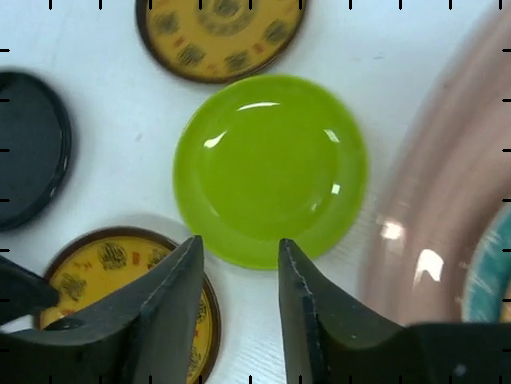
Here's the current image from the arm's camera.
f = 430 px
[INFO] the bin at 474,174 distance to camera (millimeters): 308
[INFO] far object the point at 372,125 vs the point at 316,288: point at 372,125
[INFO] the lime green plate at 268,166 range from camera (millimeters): 336
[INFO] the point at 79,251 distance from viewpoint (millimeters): 337
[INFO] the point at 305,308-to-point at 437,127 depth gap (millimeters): 233
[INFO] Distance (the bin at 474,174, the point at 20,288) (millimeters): 343
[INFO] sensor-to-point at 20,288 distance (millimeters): 310
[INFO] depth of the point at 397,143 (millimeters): 323
